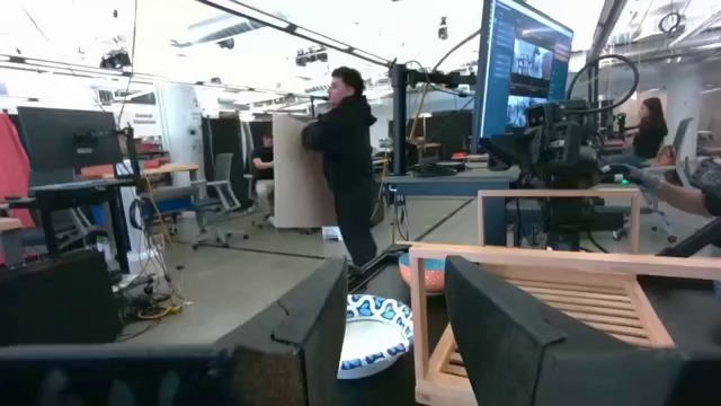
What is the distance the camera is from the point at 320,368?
70mm

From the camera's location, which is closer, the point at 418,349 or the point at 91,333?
the point at 418,349

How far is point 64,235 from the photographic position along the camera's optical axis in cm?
334.9

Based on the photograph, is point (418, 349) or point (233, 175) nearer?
point (418, 349)

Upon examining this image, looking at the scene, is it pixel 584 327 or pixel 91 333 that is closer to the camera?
pixel 584 327

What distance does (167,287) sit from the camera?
3041mm

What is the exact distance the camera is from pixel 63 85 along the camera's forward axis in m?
4.552

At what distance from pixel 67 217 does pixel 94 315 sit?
1786 millimetres

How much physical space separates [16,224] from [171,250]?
2.133 m

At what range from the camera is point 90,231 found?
11.296ft

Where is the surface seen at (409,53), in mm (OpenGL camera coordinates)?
(706, 2351, -5593)

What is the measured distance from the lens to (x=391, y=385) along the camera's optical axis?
40.9cm

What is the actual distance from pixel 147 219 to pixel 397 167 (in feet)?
9.317

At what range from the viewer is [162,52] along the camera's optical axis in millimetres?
5283

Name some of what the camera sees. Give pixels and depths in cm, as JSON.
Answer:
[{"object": "shelf", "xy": [597, 303], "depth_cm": 55.0}]

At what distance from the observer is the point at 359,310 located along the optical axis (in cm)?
54.3

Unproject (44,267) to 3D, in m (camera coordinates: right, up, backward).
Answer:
(-1.775, -0.340, -2.007)

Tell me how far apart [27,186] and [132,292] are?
1.065m
